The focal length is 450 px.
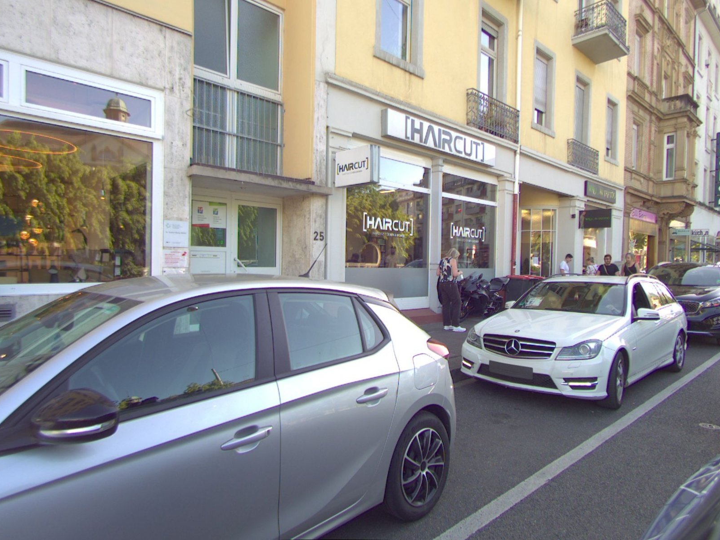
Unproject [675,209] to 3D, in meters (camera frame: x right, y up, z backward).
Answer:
(14.72, 2.73, -21.79)

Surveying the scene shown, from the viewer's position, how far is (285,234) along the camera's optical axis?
8.22 meters

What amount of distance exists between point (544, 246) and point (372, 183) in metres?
10.9

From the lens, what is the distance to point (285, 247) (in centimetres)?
821

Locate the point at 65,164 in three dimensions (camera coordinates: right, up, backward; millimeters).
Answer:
(-7376, 2528, -10750)

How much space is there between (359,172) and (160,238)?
337 cm

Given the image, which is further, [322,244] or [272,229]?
[272,229]

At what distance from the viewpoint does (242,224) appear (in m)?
9.39

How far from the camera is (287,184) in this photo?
705 centimetres

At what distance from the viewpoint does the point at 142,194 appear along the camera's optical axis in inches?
260

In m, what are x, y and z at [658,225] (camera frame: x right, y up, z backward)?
(13.89, 2.00, -21.70)

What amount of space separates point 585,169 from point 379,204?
23.1 feet

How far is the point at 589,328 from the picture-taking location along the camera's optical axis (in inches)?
202

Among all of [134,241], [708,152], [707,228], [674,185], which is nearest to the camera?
[134,241]

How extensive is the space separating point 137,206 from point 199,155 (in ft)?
4.83

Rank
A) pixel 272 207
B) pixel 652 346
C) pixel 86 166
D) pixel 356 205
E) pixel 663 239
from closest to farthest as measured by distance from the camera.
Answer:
pixel 652 346 → pixel 272 207 → pixel 86 166 → pixel 356 205 → pixel 663 239

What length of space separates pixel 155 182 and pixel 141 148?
1.33 m

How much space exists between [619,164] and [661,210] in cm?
582

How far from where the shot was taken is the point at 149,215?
5970mm

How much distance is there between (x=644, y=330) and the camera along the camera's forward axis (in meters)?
5.64

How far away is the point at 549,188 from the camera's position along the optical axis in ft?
51.2

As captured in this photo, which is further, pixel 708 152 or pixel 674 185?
pixel 708 152

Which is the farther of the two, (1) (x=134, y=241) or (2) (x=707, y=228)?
(2) (x=707, y=228)
